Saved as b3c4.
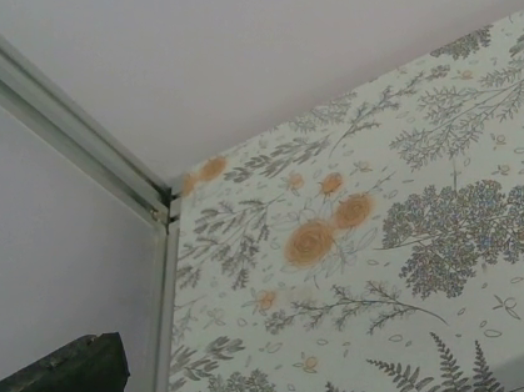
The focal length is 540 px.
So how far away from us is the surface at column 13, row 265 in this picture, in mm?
414
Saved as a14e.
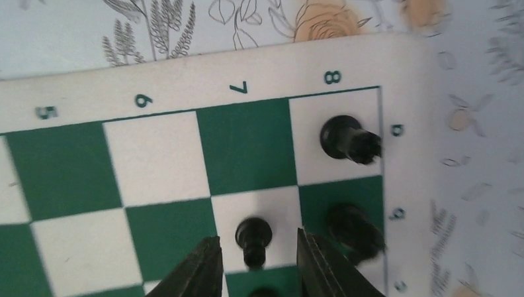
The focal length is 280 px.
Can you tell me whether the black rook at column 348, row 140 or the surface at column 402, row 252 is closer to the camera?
black rook at column 348, row 140
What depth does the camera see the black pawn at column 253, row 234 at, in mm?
117
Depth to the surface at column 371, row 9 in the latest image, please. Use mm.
109
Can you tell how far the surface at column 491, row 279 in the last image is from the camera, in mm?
137
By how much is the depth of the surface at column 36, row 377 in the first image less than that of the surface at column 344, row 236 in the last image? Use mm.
29
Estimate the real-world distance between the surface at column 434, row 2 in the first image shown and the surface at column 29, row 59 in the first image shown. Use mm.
342
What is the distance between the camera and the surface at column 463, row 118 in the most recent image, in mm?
120
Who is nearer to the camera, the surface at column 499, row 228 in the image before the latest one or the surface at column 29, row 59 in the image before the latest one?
surface at column 499, row 228 in the image before the latest one
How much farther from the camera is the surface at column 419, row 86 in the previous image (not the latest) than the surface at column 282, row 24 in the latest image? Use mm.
336
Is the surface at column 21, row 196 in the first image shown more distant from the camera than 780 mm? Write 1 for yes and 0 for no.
0
